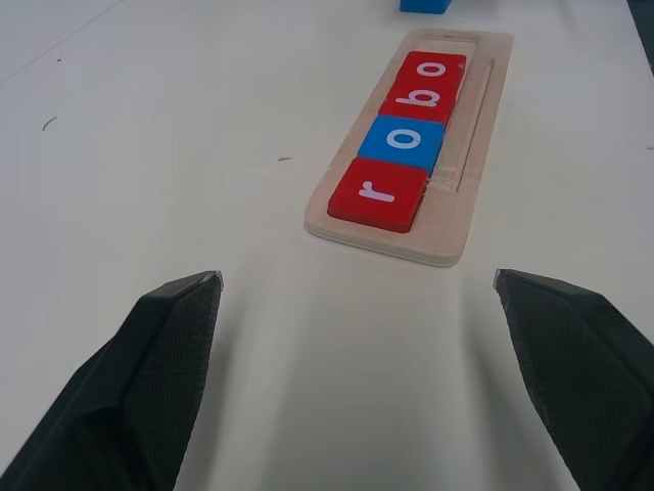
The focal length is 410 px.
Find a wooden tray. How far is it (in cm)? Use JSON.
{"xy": [434, 242], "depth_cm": 14.3}
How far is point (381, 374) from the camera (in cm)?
11.9
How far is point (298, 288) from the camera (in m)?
0.141
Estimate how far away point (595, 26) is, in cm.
25.1
